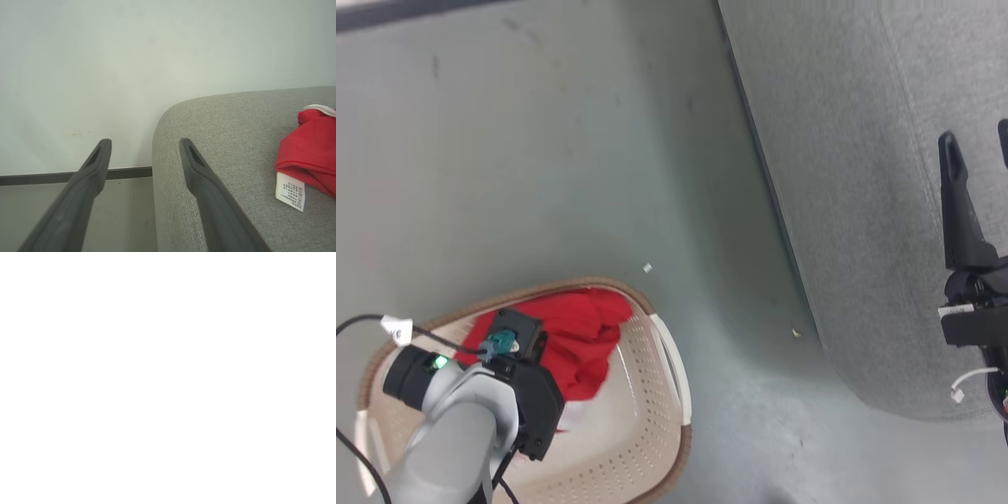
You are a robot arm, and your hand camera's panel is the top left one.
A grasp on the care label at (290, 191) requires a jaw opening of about 3cm.
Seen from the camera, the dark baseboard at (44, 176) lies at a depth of 64cm.
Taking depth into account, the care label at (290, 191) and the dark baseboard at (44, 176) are 73cm apart.
